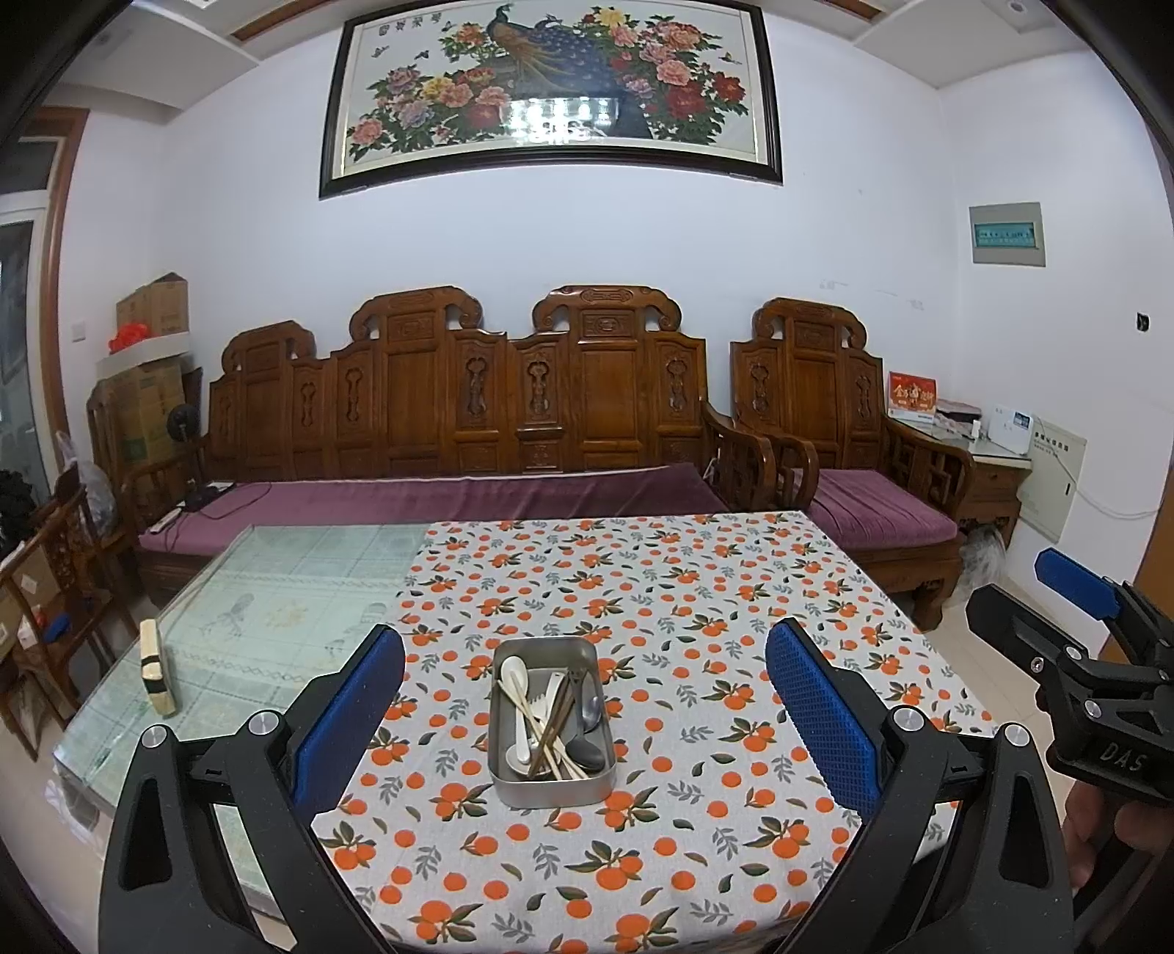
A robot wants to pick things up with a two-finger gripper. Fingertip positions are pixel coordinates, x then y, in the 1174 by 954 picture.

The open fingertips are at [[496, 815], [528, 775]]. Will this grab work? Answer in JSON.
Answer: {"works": true}

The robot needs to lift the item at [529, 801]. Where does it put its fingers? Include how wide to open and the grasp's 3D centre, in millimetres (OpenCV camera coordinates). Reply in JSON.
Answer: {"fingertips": [[509, 817], [539, 779]], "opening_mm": 53, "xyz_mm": [-59, 285, 360]}

